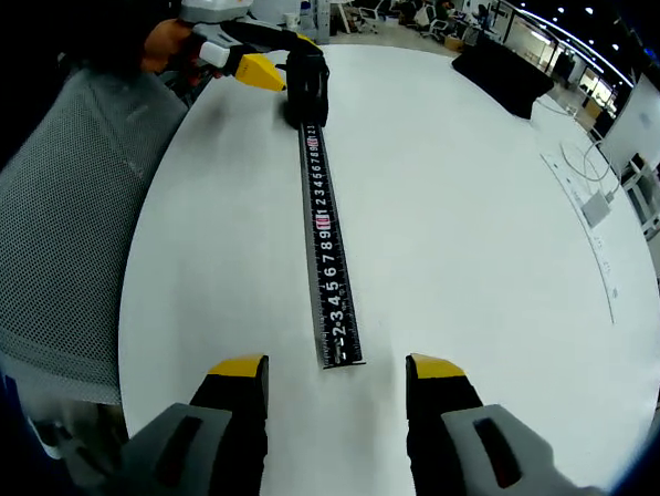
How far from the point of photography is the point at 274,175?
0.690 ft

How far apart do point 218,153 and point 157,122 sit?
0.521ft

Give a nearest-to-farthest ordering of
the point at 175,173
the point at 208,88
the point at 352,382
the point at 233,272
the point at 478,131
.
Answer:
the point at 352,382, the point at 233,272, the point at 175,173, the point at 478,131, the point at 208,88

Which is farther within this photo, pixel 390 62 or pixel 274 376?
pixel 390 62

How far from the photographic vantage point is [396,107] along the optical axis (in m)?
0.267

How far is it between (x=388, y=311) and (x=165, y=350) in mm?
174

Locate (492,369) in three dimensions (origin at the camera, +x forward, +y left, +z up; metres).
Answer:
(0.129, -0.123, -0.092)

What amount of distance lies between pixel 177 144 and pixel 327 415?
1.143 feet

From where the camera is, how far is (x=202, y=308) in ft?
0.509

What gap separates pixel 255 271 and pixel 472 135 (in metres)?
0.308

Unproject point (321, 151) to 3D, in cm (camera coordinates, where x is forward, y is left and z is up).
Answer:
(21.0, 0.8, 9.2)

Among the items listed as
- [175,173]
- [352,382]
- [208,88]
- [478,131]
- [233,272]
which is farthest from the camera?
[208,88]

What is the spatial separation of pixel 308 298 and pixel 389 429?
0.108m

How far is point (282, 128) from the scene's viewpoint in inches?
9.64

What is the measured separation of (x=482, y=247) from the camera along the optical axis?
0.174 m

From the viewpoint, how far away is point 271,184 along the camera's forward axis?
20.5 centimetres

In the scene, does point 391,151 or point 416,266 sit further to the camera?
point 391,151

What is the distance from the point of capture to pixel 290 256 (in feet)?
0.568

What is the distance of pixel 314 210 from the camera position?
0.178 metres

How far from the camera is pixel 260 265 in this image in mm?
170

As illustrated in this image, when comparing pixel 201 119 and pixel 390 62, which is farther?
pixel 390 62

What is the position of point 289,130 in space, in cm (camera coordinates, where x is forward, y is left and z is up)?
(24.3, 4.7, 13.5)

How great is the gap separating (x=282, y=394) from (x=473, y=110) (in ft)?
1.457
